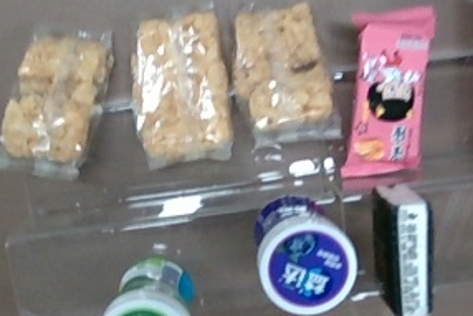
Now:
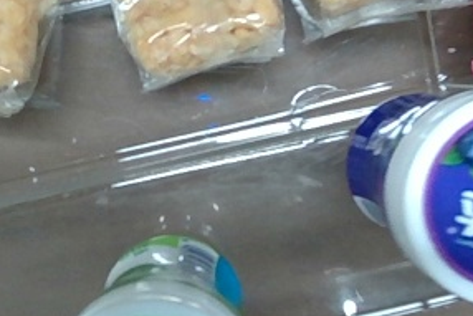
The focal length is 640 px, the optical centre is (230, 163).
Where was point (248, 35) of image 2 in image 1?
[211, 145]
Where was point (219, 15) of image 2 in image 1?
[195, 131]
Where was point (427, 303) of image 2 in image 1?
hidden
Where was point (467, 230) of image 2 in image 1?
[286, 281]
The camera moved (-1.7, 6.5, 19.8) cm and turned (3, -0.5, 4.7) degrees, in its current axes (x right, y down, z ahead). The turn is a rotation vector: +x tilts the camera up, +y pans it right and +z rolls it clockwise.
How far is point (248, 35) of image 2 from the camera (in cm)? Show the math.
Same point in image 1: (211, 145)
Lens distortion: small
Without the rotation = (211, 145) rotated by (-3, 0.5, -4.7) degrees = (217, 180)
Parallax in y = 180 - 35 = 145 px
Pixels from centre = 180 - 163 = 17 px
Depth = (focal length × move down - pixels from centre × move ahead) / parallax = (640 × 6.5 - 17 × 19.8) / 145 = (4160 - 336.6) / 145 = 3823.4 / 145 = 26.4 cm
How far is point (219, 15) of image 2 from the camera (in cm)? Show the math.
Same point in image 1: (195, 131)
Lens distortion: small
Without the rotation = (195, 131) rotated by (-3, 0.5, -4.7) degrees = (200, 167)
Parallax in y = 167 - 15 = 152 px
Pixels from centre = 167 - 163 = 4 px
Depth = (focal length × move down - pixels from centre × move ahead) / parallax = (640 × 6.5 - 4 × 19.8) / 152 = (4160 - 79.2) / 152 = 4080.8 / 152 = 26.8 cm
